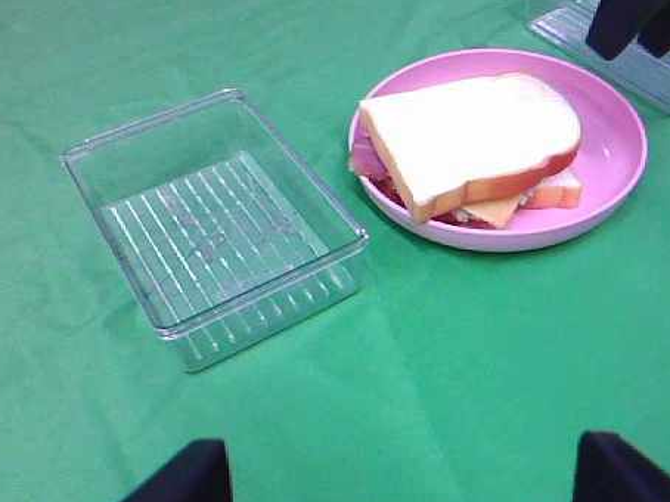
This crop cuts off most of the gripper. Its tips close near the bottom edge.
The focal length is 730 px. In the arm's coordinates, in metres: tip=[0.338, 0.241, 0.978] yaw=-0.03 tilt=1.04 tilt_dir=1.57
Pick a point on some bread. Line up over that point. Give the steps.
Bread: at (475, 139)
Spot straight below the gripper: below the image
Offset right in the image ≈ 0.049 m
Offset up in the image ≈ 0.336 m
Image right, in the arm's axes = (cos(yaw), sin(yaw)) = (cos(-0.03), sin(-0.03)) = (1.000, -0.030)
Image up, in the arm's axes = (-sin(yaw), cos(yaw)) = (0.030, 1.000)
Move = offset right × image right + offset up × image up = 0.049 × (1.000, -0.030) + 0.336 × (0.030, 1.000) = (0.059, 0.335) m
Target = tip + move = (0.338, 0.241) + (0.059, 0.335) = (0.397, 0.576) m
Distance to move = √(0.059² + 0.335²) = 0.340 m
Already lined up (within 0.02 m)? 0.340 ≥ 0.02, so no
